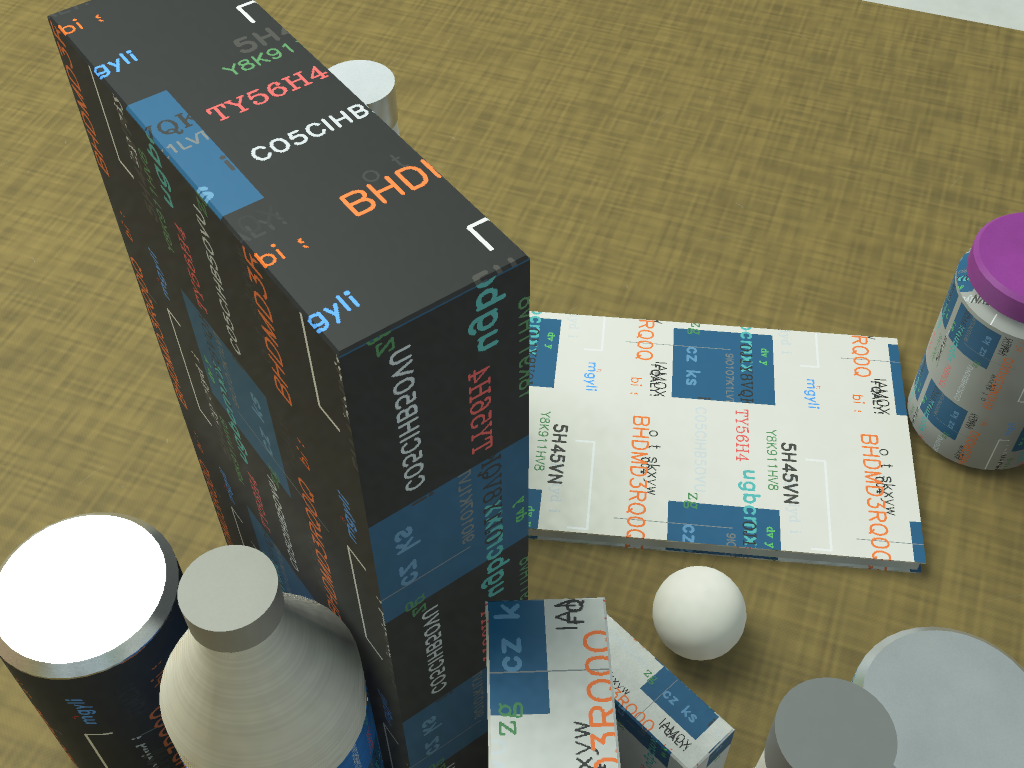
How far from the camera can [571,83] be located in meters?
0.857

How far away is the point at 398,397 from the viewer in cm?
30.6

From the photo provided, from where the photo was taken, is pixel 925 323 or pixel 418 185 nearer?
pixel 418 185

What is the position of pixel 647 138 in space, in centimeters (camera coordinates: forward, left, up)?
(81.7, -9.1, 16.5)

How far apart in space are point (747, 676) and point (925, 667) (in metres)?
0.080

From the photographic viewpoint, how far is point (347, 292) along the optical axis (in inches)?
11.59

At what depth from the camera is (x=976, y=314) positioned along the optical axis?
56.8cm

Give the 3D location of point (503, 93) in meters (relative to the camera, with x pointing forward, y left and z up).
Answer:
(0.850, 0.006, 0.204)

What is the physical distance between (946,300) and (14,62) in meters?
0.667

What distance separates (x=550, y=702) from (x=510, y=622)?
29 mm

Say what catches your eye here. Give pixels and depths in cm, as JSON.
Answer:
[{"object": "book", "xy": [721, 442], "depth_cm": 63.8}, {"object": "ball", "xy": [699, 613], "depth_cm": 53.8}]

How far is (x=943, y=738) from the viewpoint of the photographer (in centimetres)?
50.5

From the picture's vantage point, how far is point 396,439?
0.318 metres

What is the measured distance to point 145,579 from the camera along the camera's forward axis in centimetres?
47.0

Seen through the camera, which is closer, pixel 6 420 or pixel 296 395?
pixel 296 395

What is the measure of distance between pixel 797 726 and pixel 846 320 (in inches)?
17.37

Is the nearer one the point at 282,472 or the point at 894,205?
the point at 282,472

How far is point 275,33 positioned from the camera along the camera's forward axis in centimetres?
36.5
